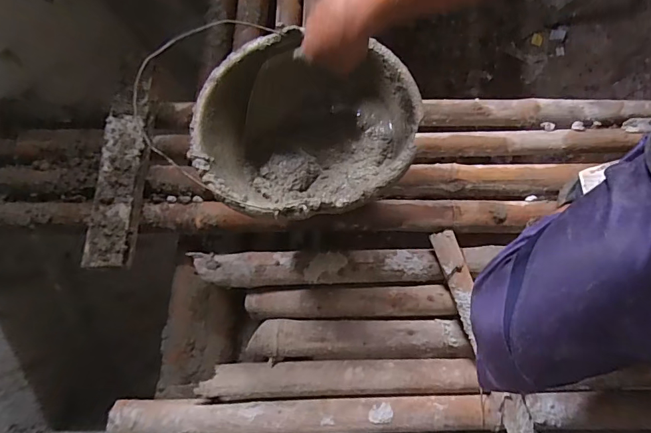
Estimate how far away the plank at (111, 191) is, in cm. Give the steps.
Opposite edges: (132, 114), (105, 268)
True size ≈ 25.1 cm
Size in the image = √((132 − 105)² + (268 − 114)²) = 156 px
Focal length ≈ 430 px
Distance from the camera = focal length × true size / size in the image = 430 × 25.1 / 156 = 69.2 cm
